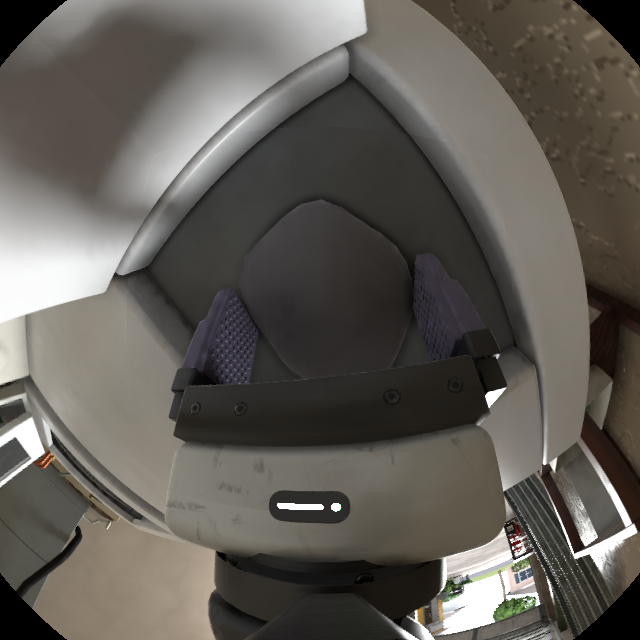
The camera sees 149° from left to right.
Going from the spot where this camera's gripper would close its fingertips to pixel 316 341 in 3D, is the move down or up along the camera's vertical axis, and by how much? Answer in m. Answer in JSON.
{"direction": "down", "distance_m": 0.025}

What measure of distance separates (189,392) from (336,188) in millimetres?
128

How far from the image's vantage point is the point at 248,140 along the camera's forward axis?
0.358ft

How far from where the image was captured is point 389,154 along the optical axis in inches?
4.61

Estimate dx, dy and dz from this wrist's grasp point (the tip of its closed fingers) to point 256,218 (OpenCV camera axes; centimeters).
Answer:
(-4.3, -5.1, 0.9)

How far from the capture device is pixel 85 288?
0.099m

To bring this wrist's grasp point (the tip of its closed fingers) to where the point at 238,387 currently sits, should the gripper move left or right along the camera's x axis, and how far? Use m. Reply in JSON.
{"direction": "left", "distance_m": 0.029}

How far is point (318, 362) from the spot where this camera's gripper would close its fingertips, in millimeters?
46

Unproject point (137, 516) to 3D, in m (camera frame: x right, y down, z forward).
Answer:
(-0.816, 0.878, 0.625)

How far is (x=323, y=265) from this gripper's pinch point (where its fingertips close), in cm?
1.8

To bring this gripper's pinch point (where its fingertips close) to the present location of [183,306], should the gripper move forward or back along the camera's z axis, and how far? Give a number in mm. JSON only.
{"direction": "forward", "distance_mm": 38}

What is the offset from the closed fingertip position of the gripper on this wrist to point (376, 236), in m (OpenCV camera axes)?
(0.027, -0.034, -0.003)

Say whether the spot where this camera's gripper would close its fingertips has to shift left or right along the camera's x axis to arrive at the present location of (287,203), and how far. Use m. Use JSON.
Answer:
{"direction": "left", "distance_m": 0.023}

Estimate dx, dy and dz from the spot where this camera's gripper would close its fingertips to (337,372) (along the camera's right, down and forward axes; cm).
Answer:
(0.8, 4.7, 2.9)

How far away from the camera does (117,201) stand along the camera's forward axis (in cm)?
7.4

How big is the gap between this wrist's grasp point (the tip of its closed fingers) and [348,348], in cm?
3.7

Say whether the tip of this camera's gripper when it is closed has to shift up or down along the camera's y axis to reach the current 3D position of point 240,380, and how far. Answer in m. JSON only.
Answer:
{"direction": "down", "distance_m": 0.043}

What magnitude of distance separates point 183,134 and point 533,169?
0.171 meters

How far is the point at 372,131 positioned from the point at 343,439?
153 mm

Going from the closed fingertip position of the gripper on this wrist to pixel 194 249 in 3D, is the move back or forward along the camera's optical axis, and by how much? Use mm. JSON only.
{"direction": "forward", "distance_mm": 20}
